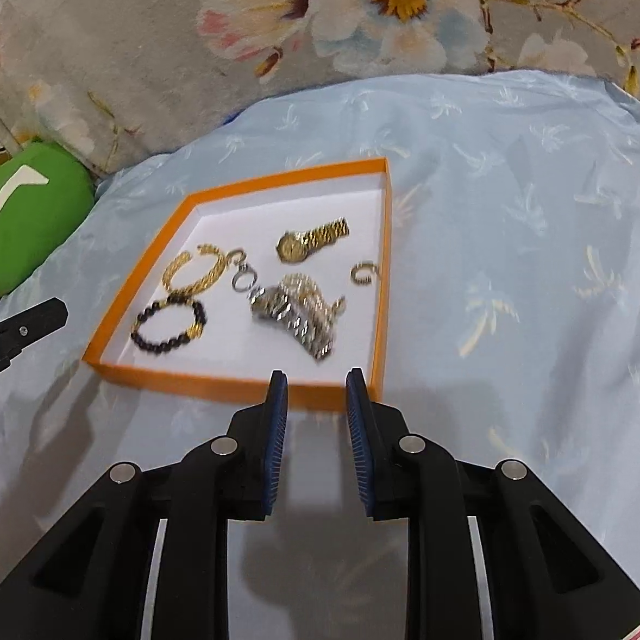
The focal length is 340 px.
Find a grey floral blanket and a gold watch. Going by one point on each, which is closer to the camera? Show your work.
Grey floral blanket: at (342, 16), depth ≈ 29.9 cm
Gold watch: at (312, 241), depth ≈ 24.5 cm
Compare the depths: 24.5 < 29.9
Answer: gold watch
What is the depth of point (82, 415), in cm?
20.3
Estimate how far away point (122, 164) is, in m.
0.512
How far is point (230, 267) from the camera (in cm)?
26.9
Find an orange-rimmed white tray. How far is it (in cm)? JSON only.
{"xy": [227, 383], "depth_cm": 15.9}
